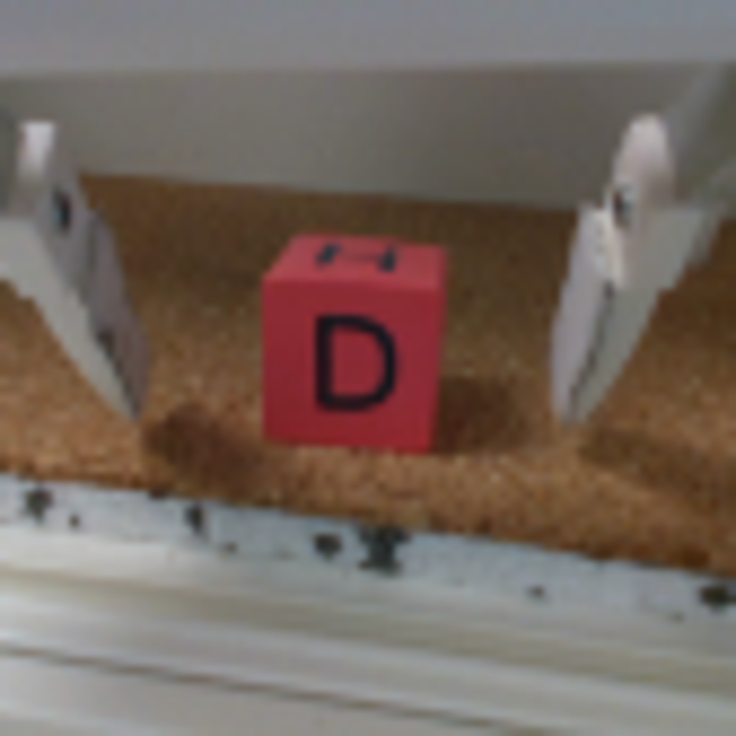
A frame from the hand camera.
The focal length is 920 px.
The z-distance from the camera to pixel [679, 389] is 217 mm.
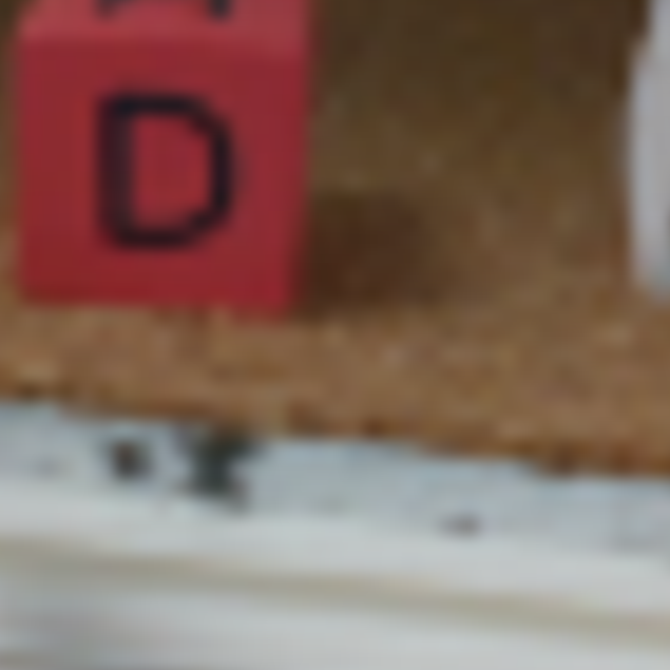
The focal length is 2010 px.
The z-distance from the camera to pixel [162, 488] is 224 mm.
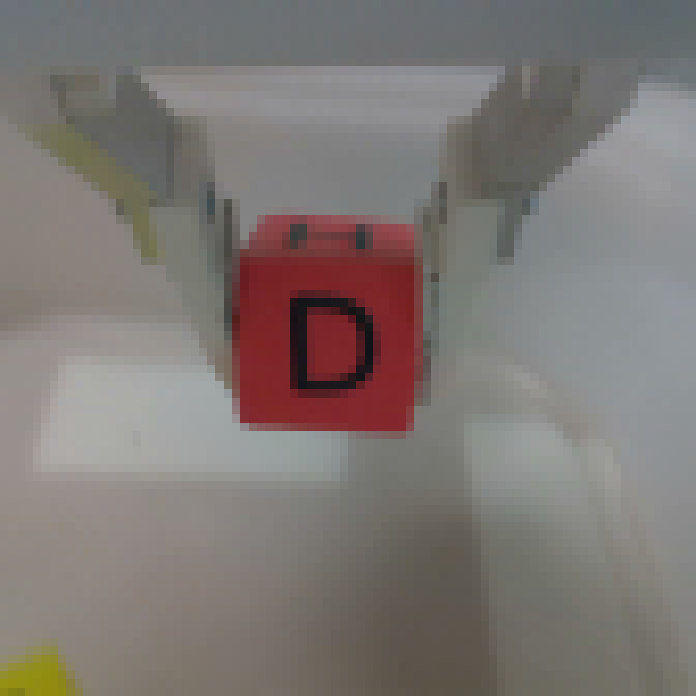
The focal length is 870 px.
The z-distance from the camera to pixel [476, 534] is 268 mm.
